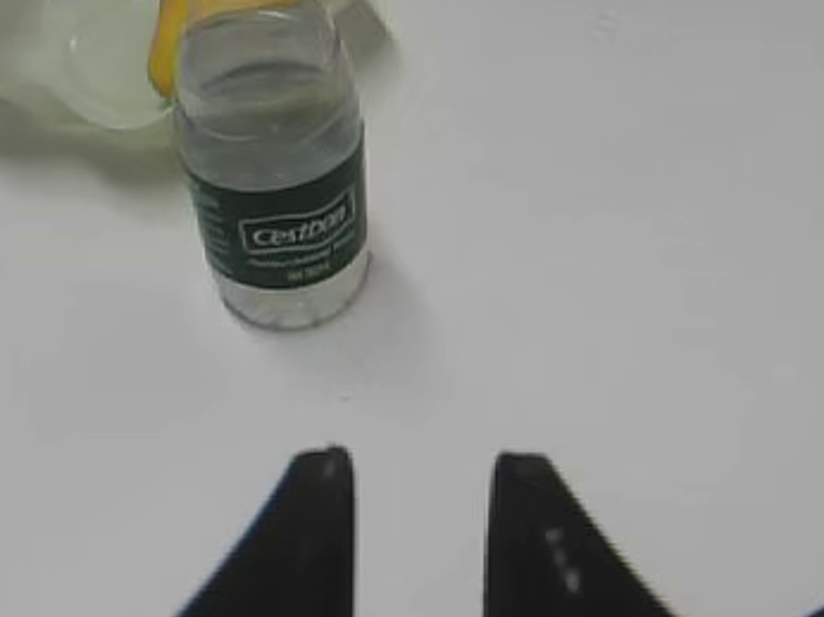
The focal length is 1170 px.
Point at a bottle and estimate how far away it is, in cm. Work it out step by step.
Position in the image: (267, 113)
Endpoints: (176, 116), (354, 86)
Size in pixels = √((354 - 176)² + (116 - 86)²) = 181 px
True size ≈ 5.9 cm
Distance = focal length × true size / size in pixels = 1170 × 5.9 / 181 = 38.1 cm
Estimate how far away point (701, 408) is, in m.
0.415
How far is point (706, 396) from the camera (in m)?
0.419
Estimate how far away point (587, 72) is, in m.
0.546
